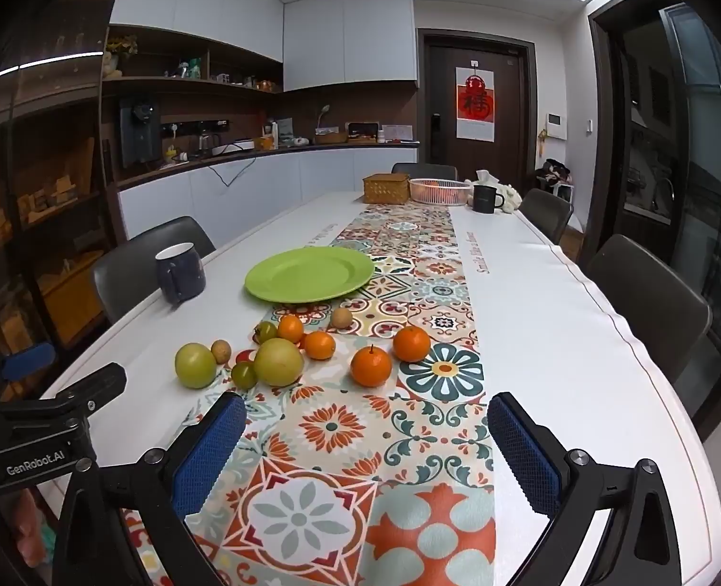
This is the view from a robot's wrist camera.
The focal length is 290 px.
What's the depth of the surface at column 553, row 143 in this frame? Answer in a sentence. In this image, the depth of the surface at column 553, row 143 is roughly 1.801 m.
Which one is closer to the lens, the surface at column 296, row 263 or the surface at column 127, row 334, in this image? Answer in a sentence. When the surface at column 296, row 263 and the surface at column 127, row 334 are compared by distance to the camera, the closer is the surface at column 127, row 334.
Measure the straight-line distance from the surface at column 312, row 86 to the surface at column 413, row 411. Answer in a sentence. The direct distance between the surface at column 312, row 86 and the surface at column 413, row 411 works out to 2.313 m.
